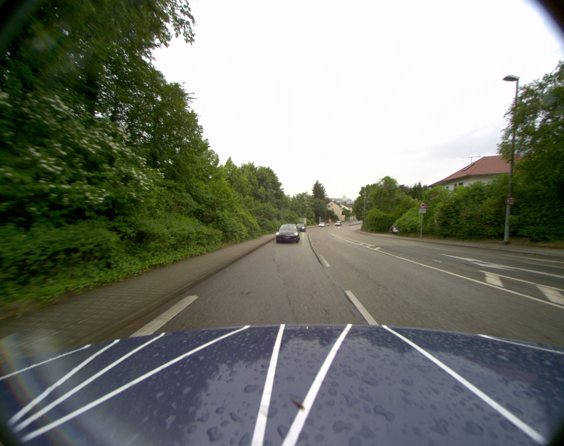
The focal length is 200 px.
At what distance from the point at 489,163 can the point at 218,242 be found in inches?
1515

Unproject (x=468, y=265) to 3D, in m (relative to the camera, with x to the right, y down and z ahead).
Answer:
(7.25, 1.56, 7.75)

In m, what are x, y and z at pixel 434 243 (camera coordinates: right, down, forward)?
(12.67, 1.55, 16.57)

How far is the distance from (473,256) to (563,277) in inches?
158

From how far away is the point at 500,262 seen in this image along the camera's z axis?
8.28 metres

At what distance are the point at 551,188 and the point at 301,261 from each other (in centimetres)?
1396

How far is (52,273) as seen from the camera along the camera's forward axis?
12.4 feet

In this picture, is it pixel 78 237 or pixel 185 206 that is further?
pixel 185 206

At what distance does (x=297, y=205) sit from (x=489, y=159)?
163 feet

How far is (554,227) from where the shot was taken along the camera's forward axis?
10989mm

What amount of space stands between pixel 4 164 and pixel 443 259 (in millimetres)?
13829

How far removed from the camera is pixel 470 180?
2809 centimetres

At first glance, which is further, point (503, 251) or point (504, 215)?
point (504, 215)

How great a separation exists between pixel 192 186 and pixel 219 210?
231cm

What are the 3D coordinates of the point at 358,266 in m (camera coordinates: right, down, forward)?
(2.85, 1.57, 7.47)

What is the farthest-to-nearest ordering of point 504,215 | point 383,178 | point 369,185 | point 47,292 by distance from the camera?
point 369,185 > point 383,178 > point 504,215 > point 47,292

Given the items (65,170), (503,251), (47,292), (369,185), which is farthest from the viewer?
(369,185)

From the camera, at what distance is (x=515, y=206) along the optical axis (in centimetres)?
1223

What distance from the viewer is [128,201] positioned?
17.6 feet

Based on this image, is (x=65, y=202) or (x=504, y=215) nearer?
(x=65, y=202)

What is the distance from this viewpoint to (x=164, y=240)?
262 inches

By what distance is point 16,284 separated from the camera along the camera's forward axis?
344cm

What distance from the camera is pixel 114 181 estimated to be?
201 inches
